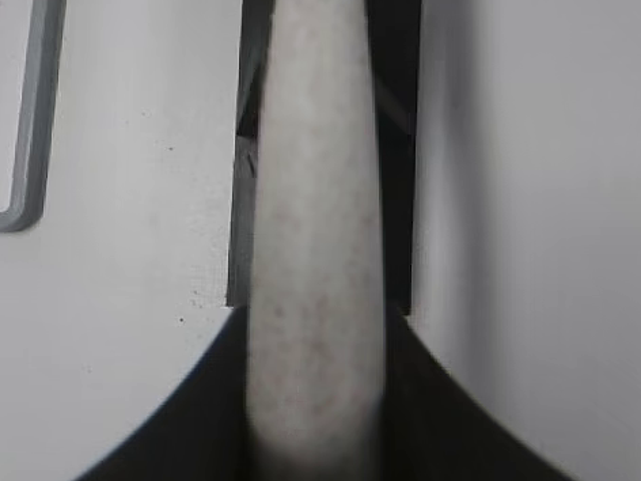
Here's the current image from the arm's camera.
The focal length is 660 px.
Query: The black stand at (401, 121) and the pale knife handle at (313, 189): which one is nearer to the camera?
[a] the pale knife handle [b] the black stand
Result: a
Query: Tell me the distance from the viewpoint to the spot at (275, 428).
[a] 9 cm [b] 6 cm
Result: a
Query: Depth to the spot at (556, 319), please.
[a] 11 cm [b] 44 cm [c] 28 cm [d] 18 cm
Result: c
